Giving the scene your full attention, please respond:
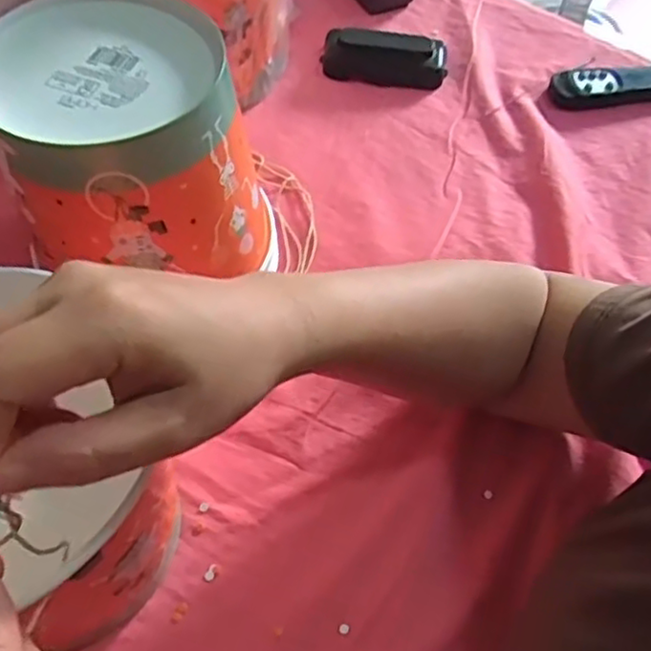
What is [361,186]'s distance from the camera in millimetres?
535

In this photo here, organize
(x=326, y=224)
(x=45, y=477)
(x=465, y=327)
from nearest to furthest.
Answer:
(x=45, y=477) < (x=465, y=327) < (x=326, y=224)

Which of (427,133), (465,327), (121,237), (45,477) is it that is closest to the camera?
(45,477)

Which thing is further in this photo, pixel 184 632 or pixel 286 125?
pixel 286 125

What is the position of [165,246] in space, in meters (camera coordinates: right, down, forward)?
(-0.089, -0.044, 0.386)

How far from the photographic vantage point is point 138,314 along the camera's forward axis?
0.665 feet

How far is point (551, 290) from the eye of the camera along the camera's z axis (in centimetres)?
37.2

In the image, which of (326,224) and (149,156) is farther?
(326,224)

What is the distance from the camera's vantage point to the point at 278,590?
1.204ft

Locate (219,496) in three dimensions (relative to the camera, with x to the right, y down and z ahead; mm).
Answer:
(-63, 101, 396)

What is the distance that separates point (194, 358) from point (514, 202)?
1.225 ft

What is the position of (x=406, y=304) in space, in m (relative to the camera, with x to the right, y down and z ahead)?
(0.038, -0.010, 0.312)

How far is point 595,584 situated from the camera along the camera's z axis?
286 millimetres

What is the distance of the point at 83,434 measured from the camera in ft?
0.669

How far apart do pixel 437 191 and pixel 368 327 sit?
0.905 ft

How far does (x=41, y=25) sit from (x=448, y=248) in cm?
28.7

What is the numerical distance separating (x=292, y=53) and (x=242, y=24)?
0.109m

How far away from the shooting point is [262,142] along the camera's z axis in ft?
1.843

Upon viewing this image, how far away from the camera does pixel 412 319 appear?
311 millimetres

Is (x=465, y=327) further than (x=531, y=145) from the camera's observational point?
No

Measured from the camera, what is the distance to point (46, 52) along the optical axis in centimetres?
37.4

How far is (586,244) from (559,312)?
0.568ft

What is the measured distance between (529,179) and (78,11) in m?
0.334
